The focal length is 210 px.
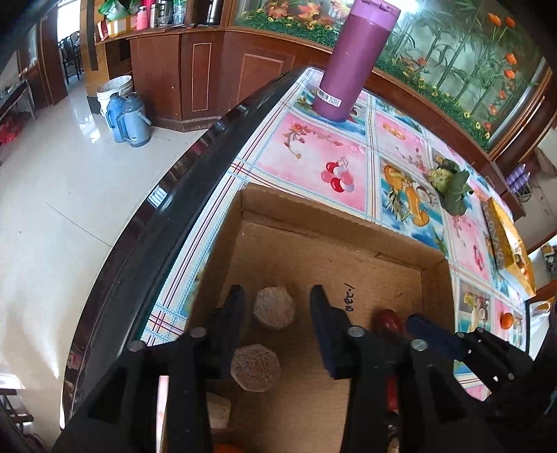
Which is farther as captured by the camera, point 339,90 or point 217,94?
point 217,94

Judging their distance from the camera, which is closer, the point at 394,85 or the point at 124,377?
the point at 124,377

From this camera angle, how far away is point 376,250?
175 millimetres

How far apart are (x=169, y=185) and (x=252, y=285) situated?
12.0 centimetres

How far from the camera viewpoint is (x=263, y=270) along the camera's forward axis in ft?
0.51

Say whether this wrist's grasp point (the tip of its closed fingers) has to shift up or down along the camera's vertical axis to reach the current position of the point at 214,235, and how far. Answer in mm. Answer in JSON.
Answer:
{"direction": "up", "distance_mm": 34}

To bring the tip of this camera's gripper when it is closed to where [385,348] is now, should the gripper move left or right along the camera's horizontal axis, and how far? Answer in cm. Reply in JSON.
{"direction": "right", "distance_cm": 4.2}

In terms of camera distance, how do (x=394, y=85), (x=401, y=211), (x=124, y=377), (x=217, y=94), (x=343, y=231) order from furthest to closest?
(x=217, y=94) > (x=394, y=85) > (x=401, y=211) > (x=343, y=231) > (x=124, y=377)

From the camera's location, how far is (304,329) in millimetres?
141

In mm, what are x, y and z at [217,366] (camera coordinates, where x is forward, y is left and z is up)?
(64, 22, -47)

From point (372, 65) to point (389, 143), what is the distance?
138mm

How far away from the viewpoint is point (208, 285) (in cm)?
11.8

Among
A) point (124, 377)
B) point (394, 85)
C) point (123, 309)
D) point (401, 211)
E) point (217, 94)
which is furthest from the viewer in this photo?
point (217, 94)

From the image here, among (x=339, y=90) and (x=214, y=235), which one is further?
(x=339, y=90)

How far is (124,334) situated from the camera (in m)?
0.11

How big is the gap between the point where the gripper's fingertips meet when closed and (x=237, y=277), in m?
0.03

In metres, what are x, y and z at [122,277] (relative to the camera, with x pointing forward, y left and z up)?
(0.129, 0.117, -0.032)

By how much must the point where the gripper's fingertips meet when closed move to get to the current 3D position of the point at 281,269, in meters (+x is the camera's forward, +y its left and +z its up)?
(0.029, -0.003, 0.009)

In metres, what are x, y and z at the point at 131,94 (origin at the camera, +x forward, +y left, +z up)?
(0.872, 0.904, 0.866)

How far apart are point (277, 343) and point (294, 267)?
0.06 metres

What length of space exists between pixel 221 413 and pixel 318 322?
7.7 centimetres

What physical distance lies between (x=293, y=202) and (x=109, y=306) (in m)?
0.16

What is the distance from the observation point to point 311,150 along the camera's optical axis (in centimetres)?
24.0

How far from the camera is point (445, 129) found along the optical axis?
2.732ft

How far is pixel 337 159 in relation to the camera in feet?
0.80

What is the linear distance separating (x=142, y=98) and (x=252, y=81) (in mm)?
773

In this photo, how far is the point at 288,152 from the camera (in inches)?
8.99
